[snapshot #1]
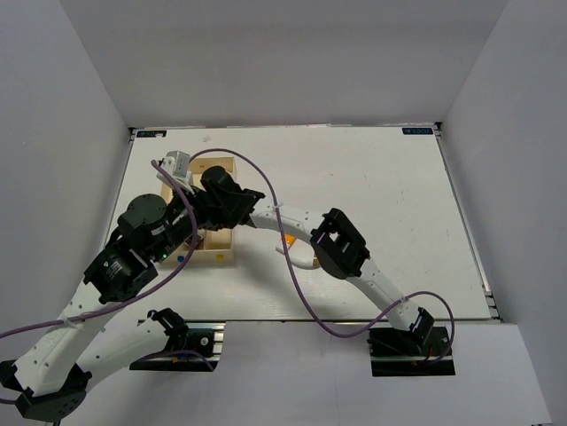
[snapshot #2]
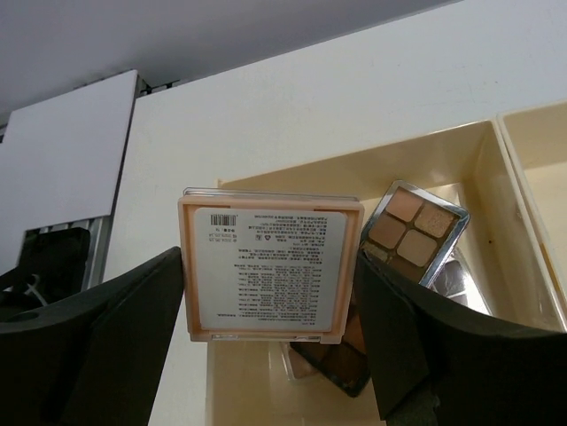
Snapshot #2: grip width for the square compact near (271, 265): 67 millimeters
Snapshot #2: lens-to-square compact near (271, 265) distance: 134 millimeters
